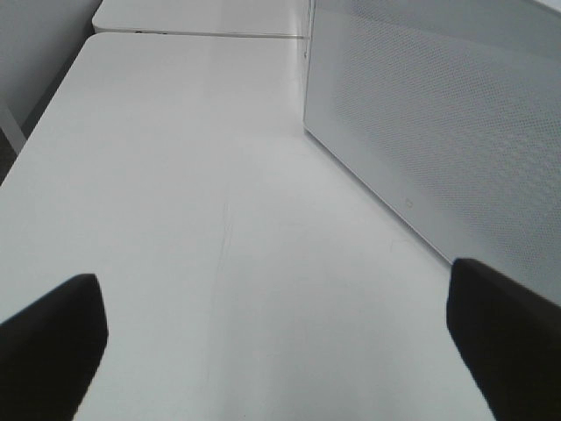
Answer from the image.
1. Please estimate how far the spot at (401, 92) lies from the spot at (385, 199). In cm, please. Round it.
approx. 13 cm
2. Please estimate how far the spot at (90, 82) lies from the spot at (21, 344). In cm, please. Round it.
approx. 60 cm
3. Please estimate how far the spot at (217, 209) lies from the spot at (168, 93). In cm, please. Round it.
approx. 23 cm
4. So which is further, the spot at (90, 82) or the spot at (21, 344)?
the spot at (90, 82)
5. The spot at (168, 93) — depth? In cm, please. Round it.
approx. 60 cm
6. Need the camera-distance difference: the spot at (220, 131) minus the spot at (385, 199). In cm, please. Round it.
approx. 8 cm
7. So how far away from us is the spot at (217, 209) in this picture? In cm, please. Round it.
approx. 46 cm
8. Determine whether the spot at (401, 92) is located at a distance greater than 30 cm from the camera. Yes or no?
yes
